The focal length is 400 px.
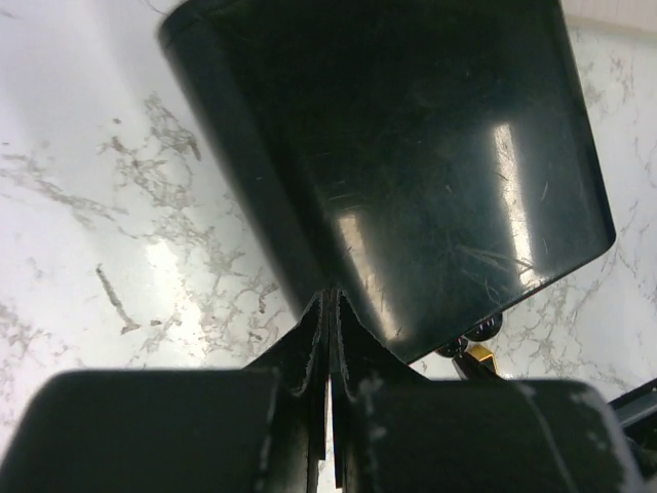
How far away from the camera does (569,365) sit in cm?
47.6

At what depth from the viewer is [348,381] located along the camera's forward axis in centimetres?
7.3

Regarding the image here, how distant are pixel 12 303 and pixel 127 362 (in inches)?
3.89

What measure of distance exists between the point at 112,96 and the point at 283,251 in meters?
0.219

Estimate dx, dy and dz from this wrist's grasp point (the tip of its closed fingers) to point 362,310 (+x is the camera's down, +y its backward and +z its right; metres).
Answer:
(0.012, -0.048, 0.016)

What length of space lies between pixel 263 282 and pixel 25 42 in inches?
10.00

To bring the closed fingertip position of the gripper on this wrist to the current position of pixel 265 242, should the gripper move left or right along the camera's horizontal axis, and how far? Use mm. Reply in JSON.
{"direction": "left", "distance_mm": 34}

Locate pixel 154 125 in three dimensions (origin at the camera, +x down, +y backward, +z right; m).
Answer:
(-0.098, -0.321, -0.145)

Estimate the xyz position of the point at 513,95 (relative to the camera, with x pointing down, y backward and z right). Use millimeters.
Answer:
(-77, -202, 91)

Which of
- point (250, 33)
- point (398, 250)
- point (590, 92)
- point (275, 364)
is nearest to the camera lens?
point (275, 364)

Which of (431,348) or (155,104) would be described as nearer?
(431,348)

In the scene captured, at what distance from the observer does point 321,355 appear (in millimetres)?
89

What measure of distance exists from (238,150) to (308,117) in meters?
0.035

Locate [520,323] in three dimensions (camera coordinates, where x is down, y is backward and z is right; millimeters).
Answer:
(84, -447, 208)

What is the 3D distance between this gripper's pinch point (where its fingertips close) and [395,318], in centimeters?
6.3

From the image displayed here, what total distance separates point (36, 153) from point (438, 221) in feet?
0.996

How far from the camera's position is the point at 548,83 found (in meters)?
0.207

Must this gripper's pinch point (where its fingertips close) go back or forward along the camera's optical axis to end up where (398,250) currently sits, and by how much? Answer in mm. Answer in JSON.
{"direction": "forward", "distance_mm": 48}

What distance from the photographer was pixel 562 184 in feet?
0.707

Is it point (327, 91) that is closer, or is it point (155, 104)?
point (327, 91)

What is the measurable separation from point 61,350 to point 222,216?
174 millimetres

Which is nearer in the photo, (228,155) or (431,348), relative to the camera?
(228,155)

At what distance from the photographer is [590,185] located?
0.726 ft

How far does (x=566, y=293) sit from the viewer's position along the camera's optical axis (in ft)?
1.496

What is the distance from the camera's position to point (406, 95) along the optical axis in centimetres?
18.9

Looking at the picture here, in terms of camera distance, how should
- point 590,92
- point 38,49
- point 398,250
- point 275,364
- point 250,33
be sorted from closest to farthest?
point 275,364 < point 250,33 < point 398,250 < point 38,49 < point 590,92

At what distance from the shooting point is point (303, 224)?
0.192m
